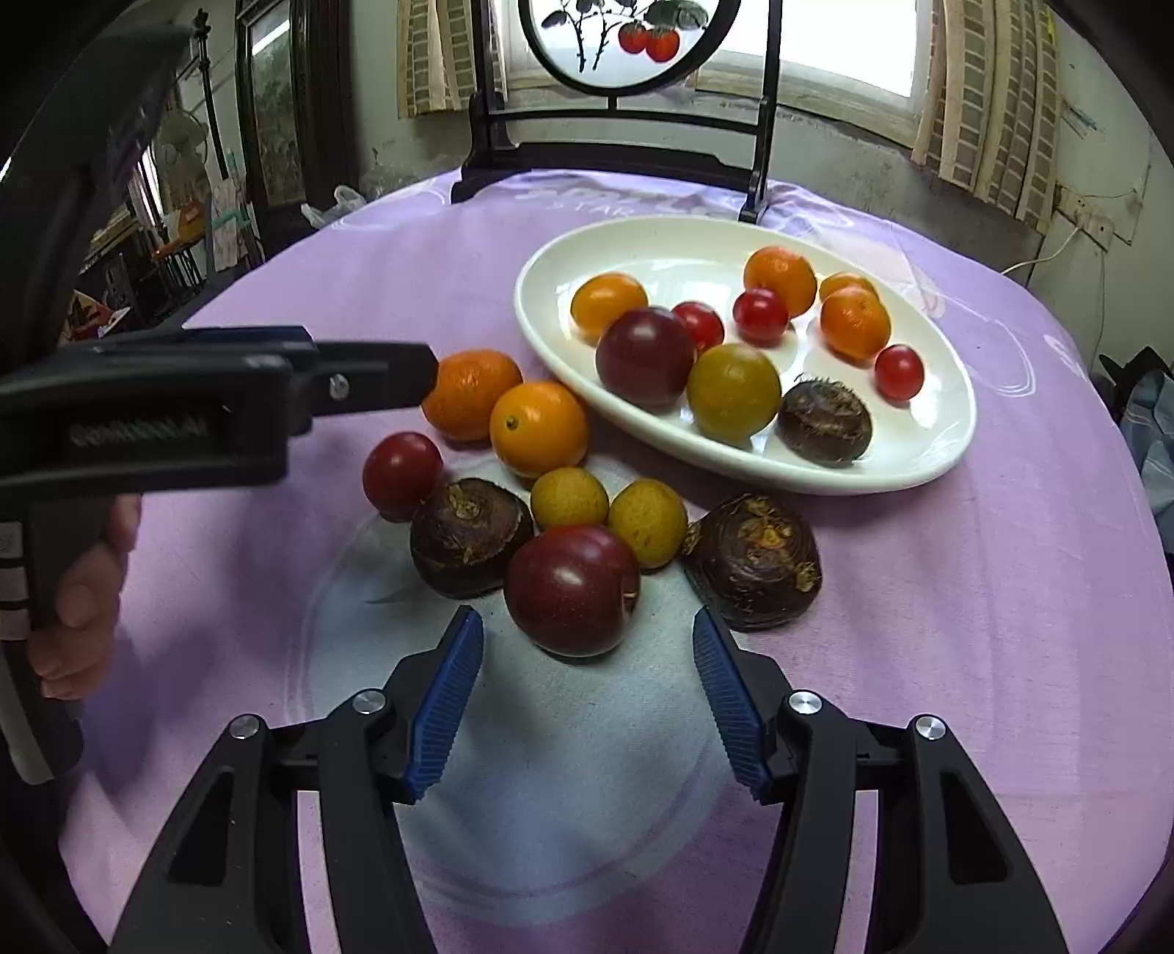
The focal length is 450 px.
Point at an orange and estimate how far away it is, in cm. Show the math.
Pixel: (470, 379)
Endpoints: (443, 434), (493, 350)
Size in the image = √((493 − 443)² + (434 − 350)²) = 98 px
True size ≈ 4.1 cm
Depth = focal length × true size ÷ size in the image = 450 × 4.1 ÷ 98 = 18.8 cm
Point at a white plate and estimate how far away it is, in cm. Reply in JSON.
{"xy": [679, 256], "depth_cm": 28.2}
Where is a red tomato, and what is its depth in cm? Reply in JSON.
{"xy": [899, 369], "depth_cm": 18.7}
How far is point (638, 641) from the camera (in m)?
0.139
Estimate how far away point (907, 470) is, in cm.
14.4
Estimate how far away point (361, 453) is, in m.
0.190
